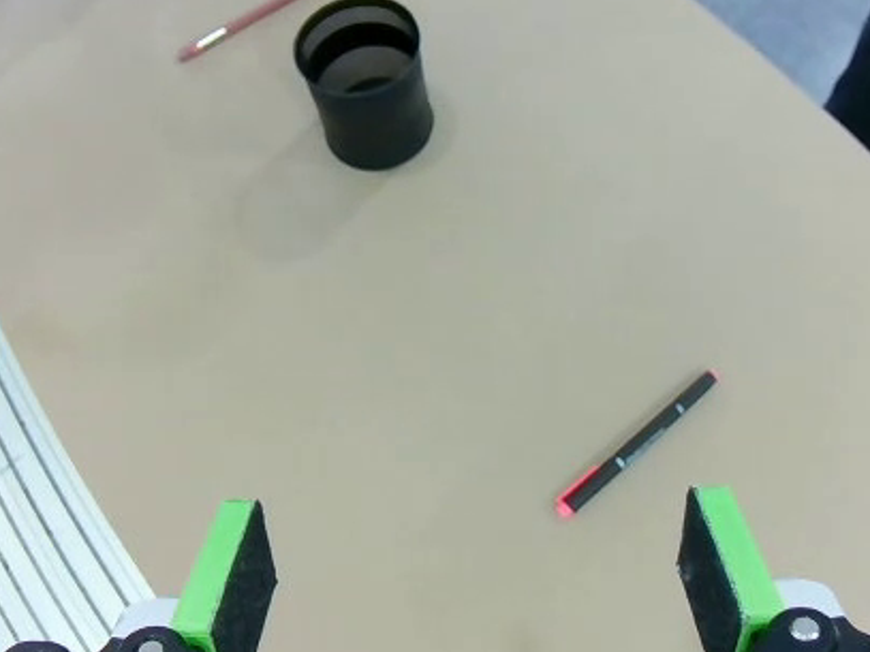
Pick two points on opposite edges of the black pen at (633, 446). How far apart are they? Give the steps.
Actual size ≈ 13.4 cm
Edges: (559, 512), (715, 375)
Size in pixels = √((715 − 559)² + (512 − 375)²) = 208 px
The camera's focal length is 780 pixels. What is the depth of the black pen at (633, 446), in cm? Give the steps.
Depth = focal length × actual size ÷ size in pixels = 780 × 13.4 ÷ 208 = 50.2 cm
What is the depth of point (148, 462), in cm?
49.2
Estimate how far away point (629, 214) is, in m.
0.536
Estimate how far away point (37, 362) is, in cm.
52.0
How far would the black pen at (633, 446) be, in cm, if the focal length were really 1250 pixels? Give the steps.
Depth = focal length × actual size ÷ size in pixels = 1250 × 13.4 ÷ 208 = 80.5 cm
